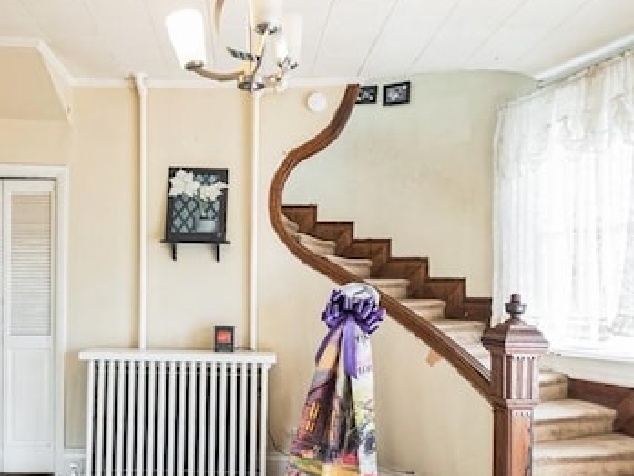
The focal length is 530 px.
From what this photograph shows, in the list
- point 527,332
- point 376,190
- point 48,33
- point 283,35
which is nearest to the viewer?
point 283,35

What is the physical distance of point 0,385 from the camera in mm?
3258

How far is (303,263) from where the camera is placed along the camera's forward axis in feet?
11.4

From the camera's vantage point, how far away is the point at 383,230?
4.33m

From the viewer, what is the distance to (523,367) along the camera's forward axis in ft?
7.91

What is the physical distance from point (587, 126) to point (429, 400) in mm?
1858

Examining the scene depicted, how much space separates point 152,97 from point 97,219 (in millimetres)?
898

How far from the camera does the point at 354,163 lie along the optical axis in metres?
4.43

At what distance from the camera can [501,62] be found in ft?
11.7

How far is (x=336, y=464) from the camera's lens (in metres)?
2.67

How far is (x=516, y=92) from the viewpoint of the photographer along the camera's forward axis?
3940 mm

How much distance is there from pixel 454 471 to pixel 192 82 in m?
2.86

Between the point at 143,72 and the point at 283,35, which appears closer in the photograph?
the point at 283,35

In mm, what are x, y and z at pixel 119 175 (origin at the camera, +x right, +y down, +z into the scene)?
(-1337, -408, 3470)

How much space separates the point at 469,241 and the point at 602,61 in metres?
1.36

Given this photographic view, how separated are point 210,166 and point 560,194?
2255 mm

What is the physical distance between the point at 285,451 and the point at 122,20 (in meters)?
2.68

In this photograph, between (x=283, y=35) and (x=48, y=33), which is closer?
(x=283, y=35)

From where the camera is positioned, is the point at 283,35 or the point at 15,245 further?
the point at 15,245

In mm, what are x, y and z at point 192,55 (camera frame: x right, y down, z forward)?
(-411, -582, 1732)

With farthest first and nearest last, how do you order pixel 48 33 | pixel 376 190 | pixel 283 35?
pixel 376 190, pixel 48 33, pixel 283 35

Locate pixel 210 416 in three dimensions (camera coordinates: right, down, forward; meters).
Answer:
(-0.66, 1.10, 3.08)

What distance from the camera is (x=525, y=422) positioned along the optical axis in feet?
7.85
